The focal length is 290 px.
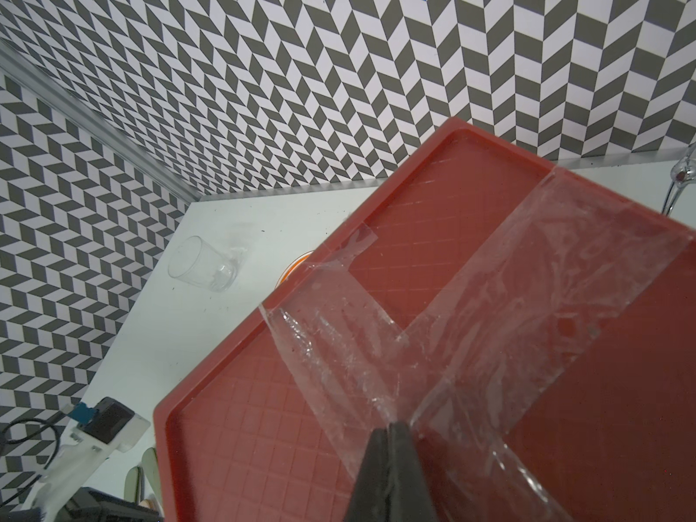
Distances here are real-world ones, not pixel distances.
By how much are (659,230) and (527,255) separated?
0.131 feet

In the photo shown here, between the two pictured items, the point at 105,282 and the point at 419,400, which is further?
the point at 105,282

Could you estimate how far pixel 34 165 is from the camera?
59.3cm

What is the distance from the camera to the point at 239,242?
0.64 m

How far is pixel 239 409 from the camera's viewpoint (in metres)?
0.13

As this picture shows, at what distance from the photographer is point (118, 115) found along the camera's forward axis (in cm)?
61.6

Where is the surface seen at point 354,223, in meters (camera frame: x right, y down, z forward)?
(0.004, -0.017, 0.149)

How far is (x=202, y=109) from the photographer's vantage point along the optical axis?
20.93 inches

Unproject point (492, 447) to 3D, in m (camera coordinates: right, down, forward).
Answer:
(0.044, 0.053, 0.086)

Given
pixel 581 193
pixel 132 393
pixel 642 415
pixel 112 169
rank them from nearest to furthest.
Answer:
pixel 642 415, pixel 581 193, pixel 132 393, pixel 112 169

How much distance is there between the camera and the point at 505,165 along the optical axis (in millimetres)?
141

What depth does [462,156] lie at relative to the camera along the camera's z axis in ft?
0.50

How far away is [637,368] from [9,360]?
2.982 feet

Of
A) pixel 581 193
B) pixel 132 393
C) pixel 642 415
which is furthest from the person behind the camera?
pixel 132 393

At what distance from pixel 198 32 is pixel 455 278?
1.557ft

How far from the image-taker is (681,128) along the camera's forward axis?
30.4cm

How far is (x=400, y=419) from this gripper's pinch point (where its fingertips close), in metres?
0.01

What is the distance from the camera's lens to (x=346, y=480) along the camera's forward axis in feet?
0.30

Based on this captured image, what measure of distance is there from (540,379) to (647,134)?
15.51 inches

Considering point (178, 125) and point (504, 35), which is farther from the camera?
point (178, 125)

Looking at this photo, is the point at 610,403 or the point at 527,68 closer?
the point at 610,403

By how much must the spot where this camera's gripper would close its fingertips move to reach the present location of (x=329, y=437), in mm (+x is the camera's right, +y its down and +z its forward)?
(-15, 4, 7)

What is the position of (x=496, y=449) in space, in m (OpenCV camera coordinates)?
(0.045, 0.053, 0.086)

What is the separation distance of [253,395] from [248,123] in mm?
499

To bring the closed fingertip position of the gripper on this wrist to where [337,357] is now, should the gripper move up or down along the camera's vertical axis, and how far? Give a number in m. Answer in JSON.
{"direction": "up", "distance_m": 0.018}

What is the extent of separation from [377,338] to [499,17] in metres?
0.33

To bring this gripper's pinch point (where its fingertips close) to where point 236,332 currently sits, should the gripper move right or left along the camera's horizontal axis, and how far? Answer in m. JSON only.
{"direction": "left", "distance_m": 0.066}
